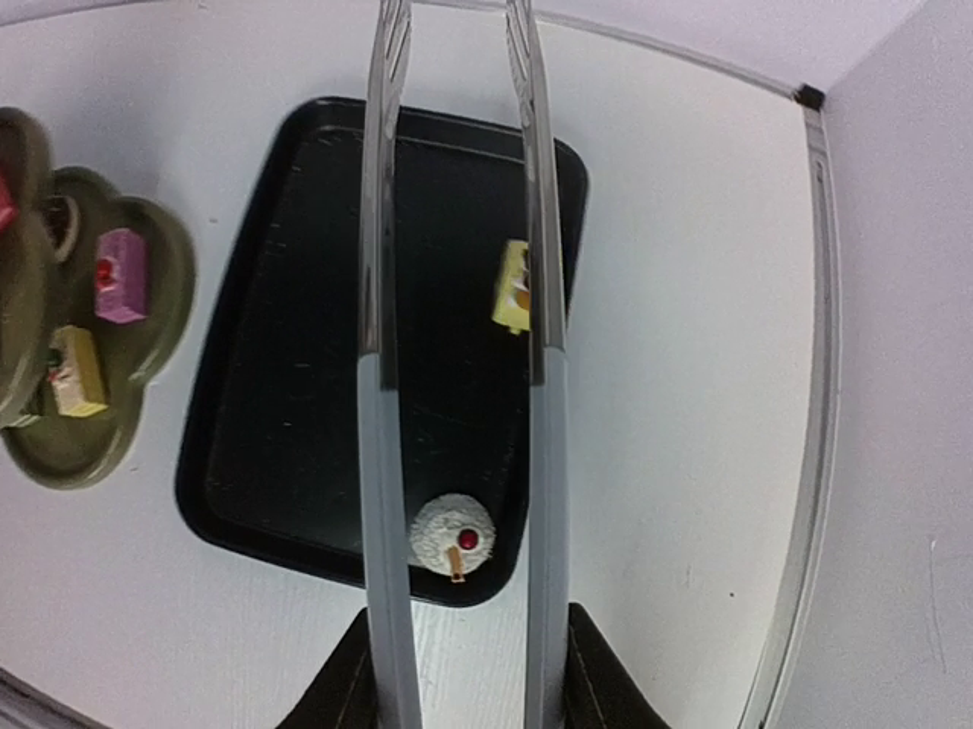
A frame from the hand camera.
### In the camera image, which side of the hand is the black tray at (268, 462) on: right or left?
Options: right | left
left

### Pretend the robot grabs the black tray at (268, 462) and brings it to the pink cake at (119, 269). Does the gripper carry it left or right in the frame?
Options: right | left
left

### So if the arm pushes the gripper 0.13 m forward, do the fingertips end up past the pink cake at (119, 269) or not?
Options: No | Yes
No

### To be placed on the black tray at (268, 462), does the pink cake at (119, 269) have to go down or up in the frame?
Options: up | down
down

